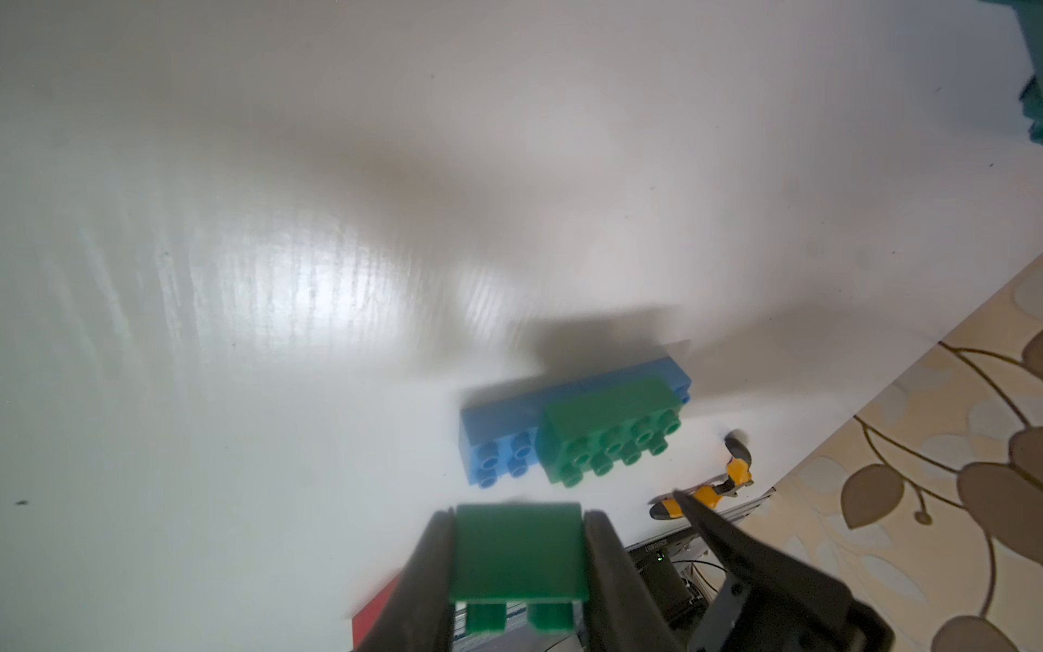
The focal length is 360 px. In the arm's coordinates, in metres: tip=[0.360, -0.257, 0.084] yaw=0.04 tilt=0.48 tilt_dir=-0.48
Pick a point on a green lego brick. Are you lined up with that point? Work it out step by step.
Green lego brick: at (519, 556)
Where the gripper would land: (521, 530)
Gap right in the picture ≈ -0.005 m
Gap up in the picture ≈ 0.012 m, after correcting for the viewing angle (in raw pixels, the point is below the landing spot)
Picture right, in the arm's axes = (cos(yaw), sin(yaw)) = (cos(0.04), sin(0.04)) = (0.999, 0.040)
Picture up, in the arm's axes = (-sin(yaw), cos(yaw)) = (-0.040, 0.999)
Move = gap right × picture right + gap up × picture up = -0.005 × (0.999, 0.040) + 0.012 × (-0.040, 0.999) = (-0.005, 0.012) m
New position = tip + move = (0.360, -0.257) + (-0.005, 0.012) = (0.355, -0.245) m
Distance to move = √((-0.005)² + 0.012²) = 0.013 m
Lined up (within 0.02 m)? 0.013 < 0.02, so yes
